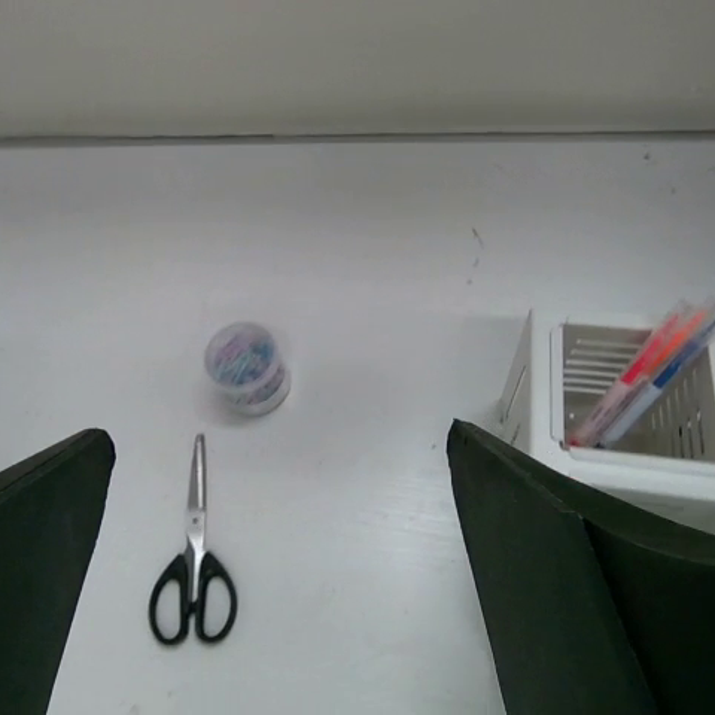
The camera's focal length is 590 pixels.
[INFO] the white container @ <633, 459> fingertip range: 0.22 m.
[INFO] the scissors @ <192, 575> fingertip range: 0.32 m.
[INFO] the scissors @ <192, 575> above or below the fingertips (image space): Below.
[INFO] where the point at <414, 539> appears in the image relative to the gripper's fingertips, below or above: Below.
